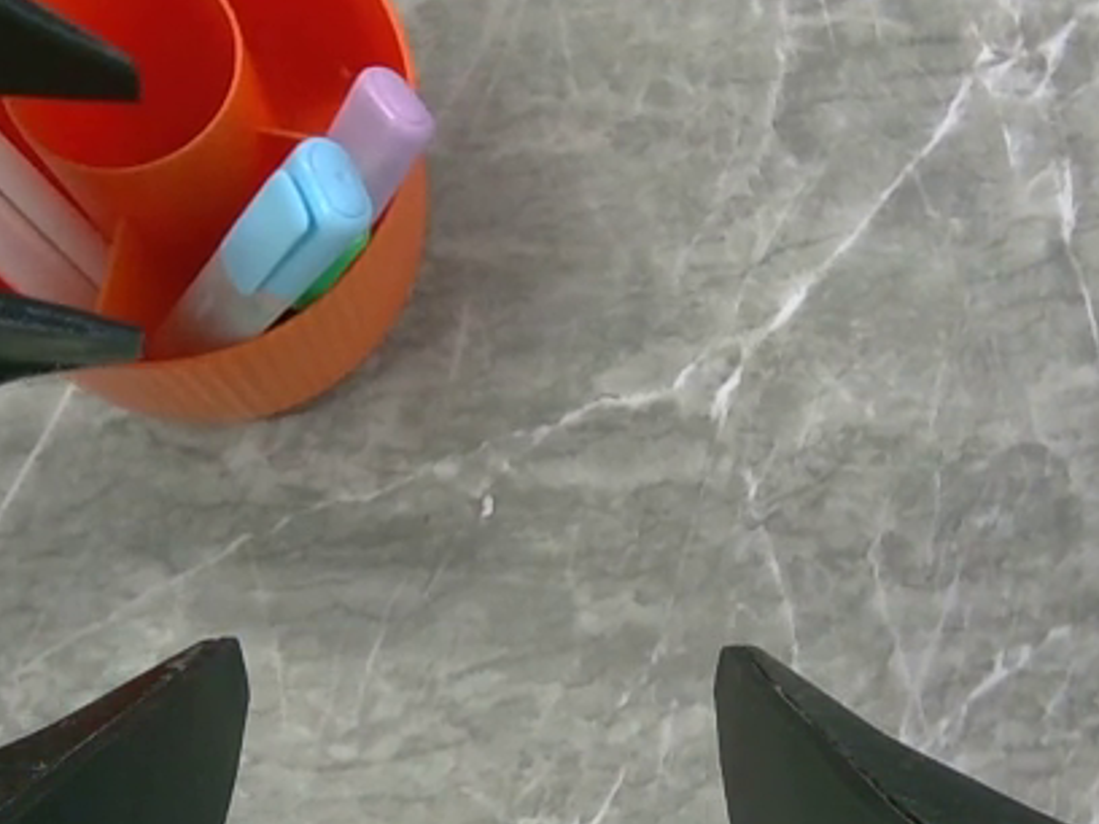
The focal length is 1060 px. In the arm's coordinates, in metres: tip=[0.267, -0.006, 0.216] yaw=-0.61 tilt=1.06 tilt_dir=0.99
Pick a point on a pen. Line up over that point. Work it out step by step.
Pen: at (308, 216)
Going straight down, the gripper lands at: (532, 708)
Gap right in the image ≈ -0.044 m
Gap up in the image ≈ 0.103 m
Image right, in the arm's axes = (cos(yaw), sin(yaw)) = (cos(-0.61), sin(-0.61)) = (0.820, -0.573)
Image up, in the arm's axes = (-sin(yaw), cos(yaw)) = (0.573, 0.820)
Move = gap right · image right + gap up · image up = -0.044 · (0.820, -0.573) + 0.103 · (0.573, 0.820) = (0.023, 0.110) m
Target = tip + move = (0.267, -0.006) + (0.023, 0.110) = (0.290, 0.104) m
Length of the move = √(0.023² + 0.110²) = 0.112 m
Lined up before the move (within 0.02 m)? 0.112 ≥ 0.02, so no
